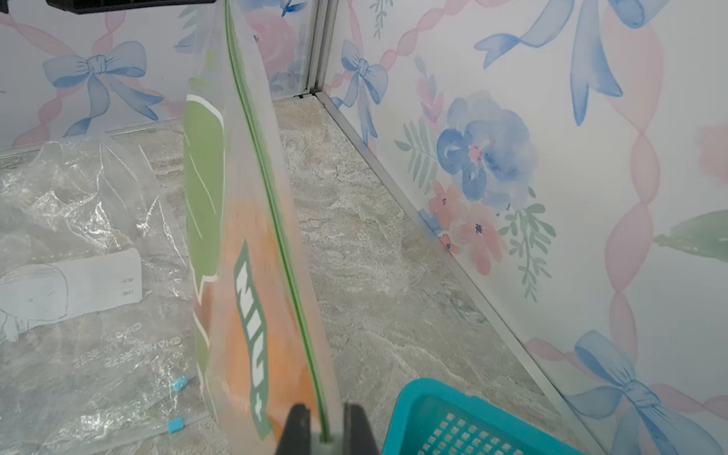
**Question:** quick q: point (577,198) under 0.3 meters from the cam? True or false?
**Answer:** False

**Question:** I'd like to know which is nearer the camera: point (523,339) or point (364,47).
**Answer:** Closer: point (523,339)

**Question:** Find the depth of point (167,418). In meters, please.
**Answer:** Close to 0.395 meters.

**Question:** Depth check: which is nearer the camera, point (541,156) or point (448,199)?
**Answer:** The nearer one is point (541,156).

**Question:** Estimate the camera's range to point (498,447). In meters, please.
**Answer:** Roughly 0.386 meters.

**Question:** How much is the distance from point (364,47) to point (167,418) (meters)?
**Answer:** The distance is about 0.579 meters.

